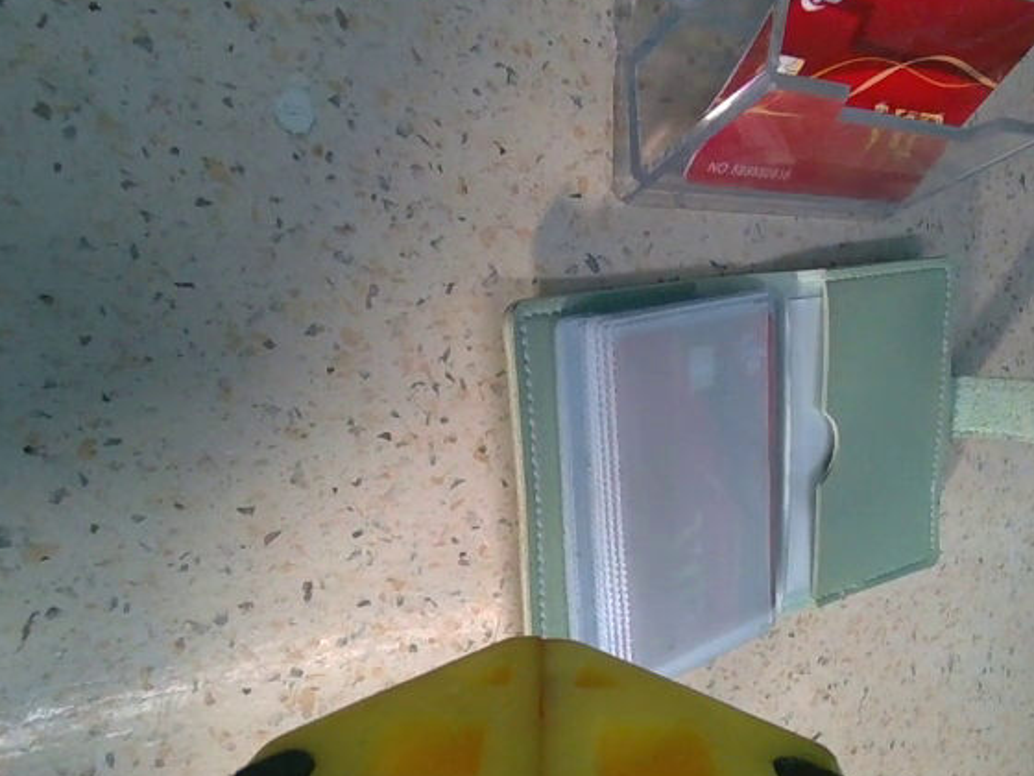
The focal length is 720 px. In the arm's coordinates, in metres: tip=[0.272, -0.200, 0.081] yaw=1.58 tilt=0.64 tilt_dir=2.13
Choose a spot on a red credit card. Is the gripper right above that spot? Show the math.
Red credit card: pixel (924, 45)
Spot straight below the gripper: (365, 531)
Gap right in the image: about 0.118 m
Gap up in the image: about 0.105 m
Image right, in the arm's axes = (cos(yaw), sin(yaw)) = (cos(1.58), sin(1.58)) = (-0.009, 1.000)
Image up, in the arm's axes = (-sin(yaw), cos(yaw)) = (-1.000, -0.009)
Move = gap right * image right + gap up * image up = 0.118 * (-0.009, 1.000) + 0.105 * (-1.000, -0.009) = (-0.106, 0.117) m
Target = tip + move = (0.272, -0.200) + (-0.106, 0.117) = (0.166, -0.083) m
Length of the move = sqrt((-0.106)^2 + 0.117^2) = 0.158 m
Lined up (within 0.02 m)? 0.158 >= 0.02, so no
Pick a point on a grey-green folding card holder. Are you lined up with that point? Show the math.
Grey-green folding card holder: pixel (894, 405)
Spot straight below the gripper: (365, 531)
Gap right in the image: about 0.165 m
Gap up in the image: about 0.016 m
Image right, in the arm's axes = (cos(yaw), sin(yaw)) = (cos(1.58), sin(1.58)) = (-0.009, 1.000)
Image up, in the arm's axes = (-sin(yaw), cos(yaw)) = (-1.000, -0.009)
Move = gap right * image right + gap up * image up = 0.165 * (-0.009, 1.000) + 0.016 * (-1.000, -0.009) = (-0.017, 0.165) m
Target = tip + move = (0.272, -0.200) + (-0.017, 0.165) = (0.255, -0.035) m
Length of the move = sqrt((-0.017)^2 + 0.165^2) = 0.166 m
Lined up (within 0.02 m)? 0.166 >= 0.02, so no
